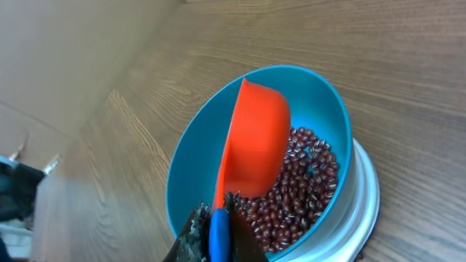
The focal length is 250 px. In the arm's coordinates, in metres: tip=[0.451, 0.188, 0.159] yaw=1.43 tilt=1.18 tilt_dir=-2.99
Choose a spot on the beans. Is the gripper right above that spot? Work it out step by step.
Beans: pixel (308, 183)
Going straight down, the gripper lands at: (291, 252)
Gap right in the picture ~ -0.001 m
Gap up in the picture ~ 0.065 m
Picture right, in the arm's axes = (cos(yaw), sin(yaw)) = (cos(1.43), sin(1.43)) = (0.140, 0.990)
Picture up, in the arm's axes = (-sin(yaw), cos(yaw)) = (-0.990, 0.140)
Move = gap right * picture right + gap up * picture up = -0.001 * (0.140, 0.990) + 0.065 * (-0.990, 0.140) = (-0.064, 0.008) m
New position = tip + move = (0.451, 0.188) + (-0.064, 0.008) = (0.387, 0.196) m
Length of the move = sqrt((-0.064)**2 + 0.008**2) = 0.064 m
Lined up (within 0.02 m)? 0.064 >= 0.02, so no
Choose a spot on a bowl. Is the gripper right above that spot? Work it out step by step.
Bowl: pixel (199, 157)
Going straight down, the gripper lands at: (291, 252)
Gap right in the picture ~ -0.102 m
Gap up in the picture ~ 0.111 m
Picture right, in the arm's axes = (cos(yaw), sin(yaw)) = (cos(1.43), sin(1.43)) = (0.140, 0.990)
Picture up, in the arm's axes = (-sin(yaw), cos(yaw)) = (-0.990, 0.140)
Move = gap right * picture right + gap up * picture up = -0.102 * (0.140, 0.990) + 0.111 * (-0.990, 0.140) = (-0.124, -0.085) m
New position = tip + move = (0.451, 0.188) + (-0.124, -0.085) = (0.327, 0.103) m
Length of the move = sqrt((-0.124)**2 + (-0.085)**2) = 0.150 m
Lined up (within 0.02 m)? 0.150 >= 0.02, so no
